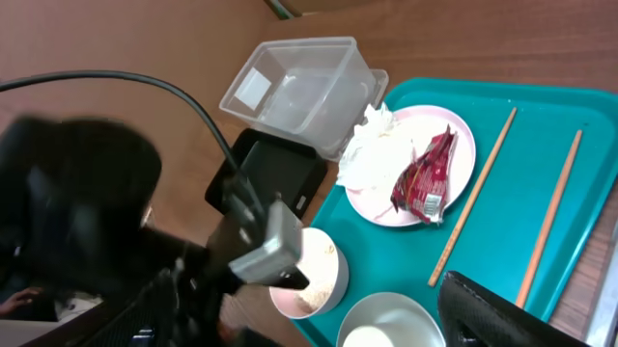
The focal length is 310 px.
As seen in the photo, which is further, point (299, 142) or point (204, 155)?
point (204, 155)

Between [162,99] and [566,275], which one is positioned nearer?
[566,275]

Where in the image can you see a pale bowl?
(311, 278)

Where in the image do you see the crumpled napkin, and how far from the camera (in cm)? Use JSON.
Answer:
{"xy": [365, 149], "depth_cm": 46.4}

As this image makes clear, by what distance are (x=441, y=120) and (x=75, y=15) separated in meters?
0.846

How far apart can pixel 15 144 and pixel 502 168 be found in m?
0.423

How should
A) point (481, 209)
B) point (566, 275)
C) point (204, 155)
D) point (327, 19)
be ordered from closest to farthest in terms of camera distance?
point (566, 275)
point (481, 209)
point (327, 19)
point (204, 155)

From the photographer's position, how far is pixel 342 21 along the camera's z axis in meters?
0.746

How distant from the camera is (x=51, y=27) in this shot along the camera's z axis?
2.343ft

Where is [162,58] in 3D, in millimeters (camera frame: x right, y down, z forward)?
(-401, -318, 869)

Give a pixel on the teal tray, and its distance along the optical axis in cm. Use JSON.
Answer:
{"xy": [541, 115], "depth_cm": 36.3}

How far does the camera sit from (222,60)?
3.198 ft

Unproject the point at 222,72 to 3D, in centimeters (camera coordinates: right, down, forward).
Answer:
(-26.3, -31.3, 98.4)

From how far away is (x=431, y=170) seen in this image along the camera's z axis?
395mm

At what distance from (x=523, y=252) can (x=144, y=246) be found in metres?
0.346

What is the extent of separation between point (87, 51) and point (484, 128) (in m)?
0.883

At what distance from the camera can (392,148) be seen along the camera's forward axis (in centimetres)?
44.9

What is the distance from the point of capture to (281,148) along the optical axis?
0.653 m

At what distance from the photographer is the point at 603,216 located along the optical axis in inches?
11.37

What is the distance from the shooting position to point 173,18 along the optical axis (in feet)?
2.819

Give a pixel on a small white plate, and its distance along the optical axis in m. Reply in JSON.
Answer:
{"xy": [459, 134], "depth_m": 0.404}
